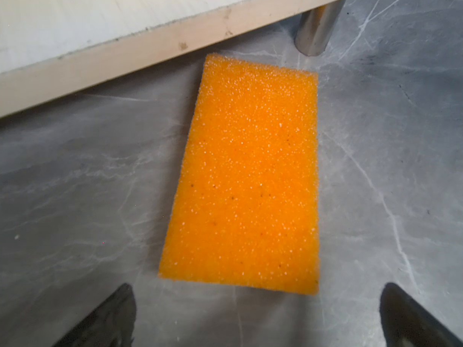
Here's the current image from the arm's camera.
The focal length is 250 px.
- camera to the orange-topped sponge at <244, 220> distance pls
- Maybe 11.6 centimeters.
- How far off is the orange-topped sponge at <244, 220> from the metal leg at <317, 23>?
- About 13.0 centimeters.
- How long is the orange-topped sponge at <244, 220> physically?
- It measures roughly 11.2 centimeters.
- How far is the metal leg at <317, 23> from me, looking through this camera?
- 16.9 centimeters or so.
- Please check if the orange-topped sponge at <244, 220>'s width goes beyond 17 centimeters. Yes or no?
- No.
